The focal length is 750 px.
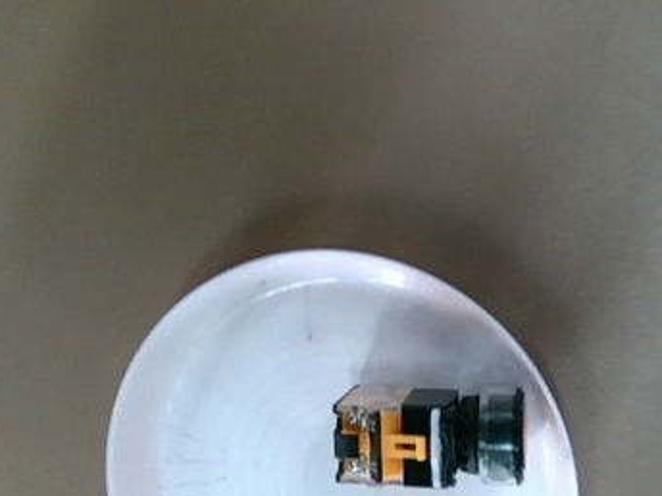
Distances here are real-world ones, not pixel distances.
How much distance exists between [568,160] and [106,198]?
19.2cm

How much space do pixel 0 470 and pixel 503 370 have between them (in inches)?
9.31

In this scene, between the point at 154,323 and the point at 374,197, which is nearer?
the point at 374,197

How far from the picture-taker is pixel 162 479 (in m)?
0.321

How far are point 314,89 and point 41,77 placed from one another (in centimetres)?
12.2

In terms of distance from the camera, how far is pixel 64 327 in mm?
340

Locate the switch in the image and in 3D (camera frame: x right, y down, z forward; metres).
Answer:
(430, 443), at (0.034, 0.068, 0.253)

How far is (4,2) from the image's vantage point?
0.339m

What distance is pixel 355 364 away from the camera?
0.293 meters

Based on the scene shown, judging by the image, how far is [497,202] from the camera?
0.914 feet

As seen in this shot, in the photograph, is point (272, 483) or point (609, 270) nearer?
point (609, 270)

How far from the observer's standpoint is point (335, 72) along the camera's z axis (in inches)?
11.62

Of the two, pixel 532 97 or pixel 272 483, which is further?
pixel 272 483

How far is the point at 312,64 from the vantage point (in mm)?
298

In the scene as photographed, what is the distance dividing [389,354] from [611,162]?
0.111 metres

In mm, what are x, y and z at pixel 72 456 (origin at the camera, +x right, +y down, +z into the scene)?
(-114, 93, 343)

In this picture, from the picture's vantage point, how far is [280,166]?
0.305m

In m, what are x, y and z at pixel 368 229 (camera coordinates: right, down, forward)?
(0.015, -0.007, 0.295)
